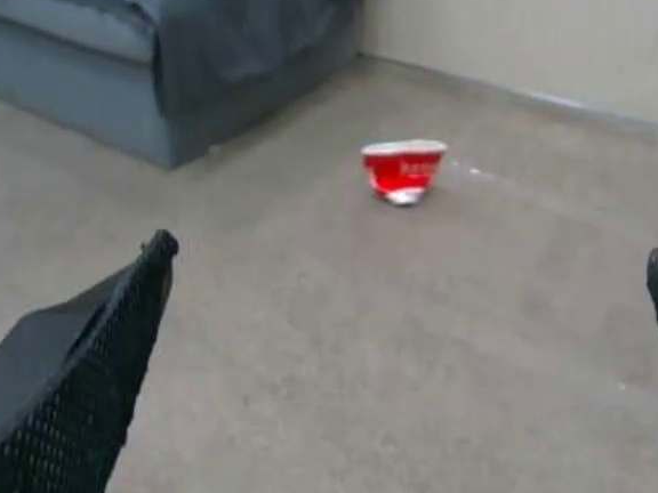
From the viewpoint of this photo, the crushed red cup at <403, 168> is 103.6 cm away.
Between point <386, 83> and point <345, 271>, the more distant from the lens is point <386, 83>.
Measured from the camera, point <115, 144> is 123.6 cm away.
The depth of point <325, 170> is 116.8 cm.
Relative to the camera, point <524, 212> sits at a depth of 103.5 cm.
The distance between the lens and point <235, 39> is 115.8 cm.
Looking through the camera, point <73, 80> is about 123.4 cm away.
